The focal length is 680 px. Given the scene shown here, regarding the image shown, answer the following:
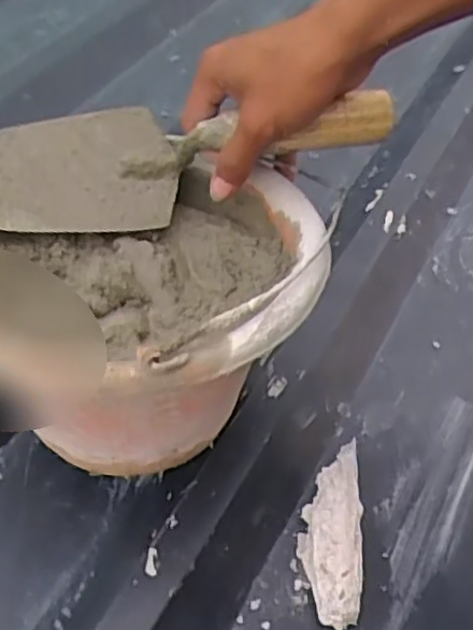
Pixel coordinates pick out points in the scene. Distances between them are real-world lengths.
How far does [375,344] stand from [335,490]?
167 millimetres

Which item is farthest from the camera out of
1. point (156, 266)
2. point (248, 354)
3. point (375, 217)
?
point (375, 217)

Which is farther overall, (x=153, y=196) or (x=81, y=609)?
(x=153, y=196)

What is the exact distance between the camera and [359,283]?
0.63 metres

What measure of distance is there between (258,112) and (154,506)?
0.901 ft

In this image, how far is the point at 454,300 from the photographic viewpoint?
26.60 inches

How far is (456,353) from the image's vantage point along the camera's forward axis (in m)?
0.63

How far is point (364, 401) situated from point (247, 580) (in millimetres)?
188

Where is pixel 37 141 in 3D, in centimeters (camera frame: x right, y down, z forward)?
(-13.6, -11.8, 47.8)

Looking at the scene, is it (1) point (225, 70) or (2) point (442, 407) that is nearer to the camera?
(1) point (225, 70)

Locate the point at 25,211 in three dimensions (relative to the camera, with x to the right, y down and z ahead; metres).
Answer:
(-0.142, -0.070, 0.468)

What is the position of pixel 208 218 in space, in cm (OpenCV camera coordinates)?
(-2.1, -7.0, 50.3)

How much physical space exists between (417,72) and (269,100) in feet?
1.69

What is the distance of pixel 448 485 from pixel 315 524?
12.9cm

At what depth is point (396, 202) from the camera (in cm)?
70.0

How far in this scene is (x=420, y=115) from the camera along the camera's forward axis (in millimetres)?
845

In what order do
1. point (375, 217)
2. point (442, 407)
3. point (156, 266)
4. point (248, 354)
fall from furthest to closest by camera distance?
point (375, 217), point (442, 407), point (156, 266), point (248, 354)

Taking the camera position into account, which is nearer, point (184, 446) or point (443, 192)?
point (184, 446)

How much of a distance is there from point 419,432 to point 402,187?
0.911 ft

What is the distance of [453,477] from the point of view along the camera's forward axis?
54.3cm

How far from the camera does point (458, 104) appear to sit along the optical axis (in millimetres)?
842

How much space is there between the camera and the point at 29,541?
0.47 metres

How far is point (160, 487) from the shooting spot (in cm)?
48.9
